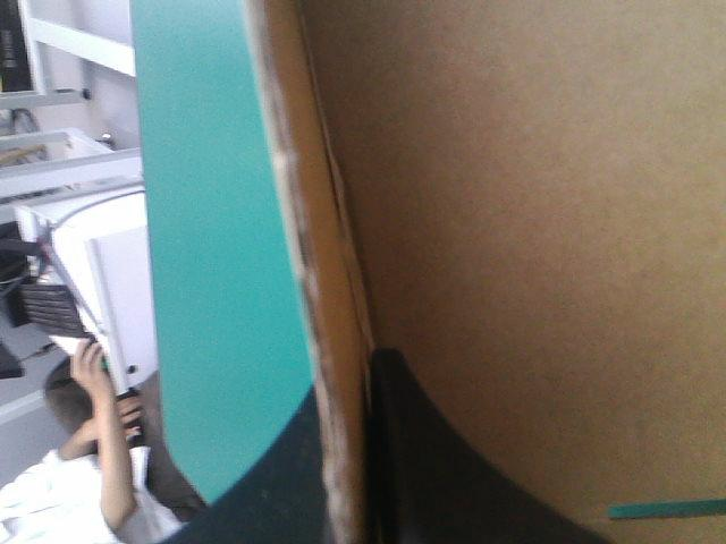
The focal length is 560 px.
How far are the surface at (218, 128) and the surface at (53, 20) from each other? 7.7 feet
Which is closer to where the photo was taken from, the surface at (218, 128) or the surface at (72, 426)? the surface at (218, 128)
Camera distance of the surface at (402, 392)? 0.3 feet
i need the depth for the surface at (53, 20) 7.4 feet
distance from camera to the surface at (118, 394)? 4.6 feet
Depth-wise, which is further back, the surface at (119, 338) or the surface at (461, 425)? the surface at (119, 338)
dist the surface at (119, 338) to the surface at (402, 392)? 4.7 feet
